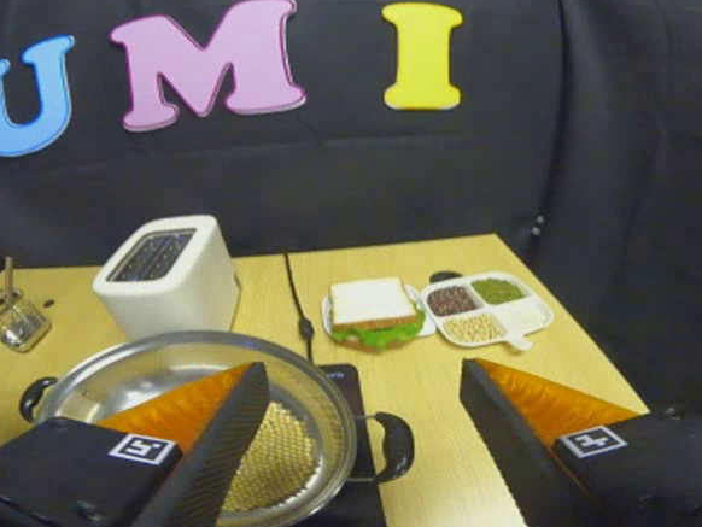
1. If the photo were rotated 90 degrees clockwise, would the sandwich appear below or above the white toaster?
Below.
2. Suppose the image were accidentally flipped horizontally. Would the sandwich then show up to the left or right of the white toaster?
Left.
